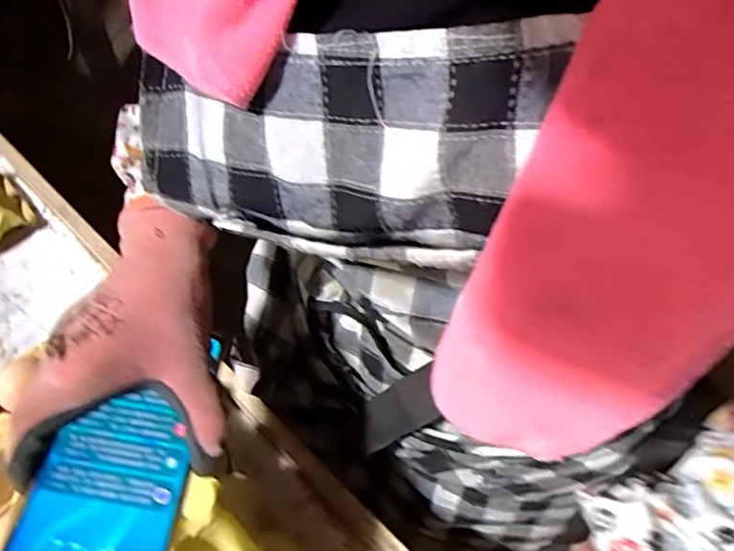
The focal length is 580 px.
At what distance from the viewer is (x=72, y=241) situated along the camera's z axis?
1.993 ft

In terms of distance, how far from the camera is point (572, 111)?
6.00 inches

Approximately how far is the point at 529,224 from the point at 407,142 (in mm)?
49

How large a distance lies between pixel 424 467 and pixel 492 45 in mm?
403

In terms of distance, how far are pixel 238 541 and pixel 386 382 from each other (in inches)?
5.83

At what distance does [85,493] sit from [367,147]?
215mm

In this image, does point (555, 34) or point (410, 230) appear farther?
point (410, 230)

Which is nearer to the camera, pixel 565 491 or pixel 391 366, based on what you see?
pixel 391 366

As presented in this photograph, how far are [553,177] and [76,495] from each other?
0.257 meters

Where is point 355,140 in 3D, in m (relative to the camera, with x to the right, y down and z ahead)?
(-0.005, -0.049, 0.205)

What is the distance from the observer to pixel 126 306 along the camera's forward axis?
0.278 m

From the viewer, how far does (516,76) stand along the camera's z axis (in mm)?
168

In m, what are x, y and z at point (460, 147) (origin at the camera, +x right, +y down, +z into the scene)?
(0.028, -0.041, 0.184)

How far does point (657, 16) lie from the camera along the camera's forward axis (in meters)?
0.132

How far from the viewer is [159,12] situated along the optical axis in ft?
0.694

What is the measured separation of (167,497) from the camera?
28.2cm

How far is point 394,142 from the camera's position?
0.199 meters

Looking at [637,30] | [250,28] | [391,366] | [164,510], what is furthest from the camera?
[391,366]

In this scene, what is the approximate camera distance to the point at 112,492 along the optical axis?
10.93 inches

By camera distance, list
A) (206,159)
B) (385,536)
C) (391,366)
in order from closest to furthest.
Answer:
(206,159) < (391,366) < (385,536)

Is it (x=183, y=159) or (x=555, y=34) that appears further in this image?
(x=183, y=159)

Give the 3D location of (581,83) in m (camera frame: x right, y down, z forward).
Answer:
(0.053, -0.049, 0.149)
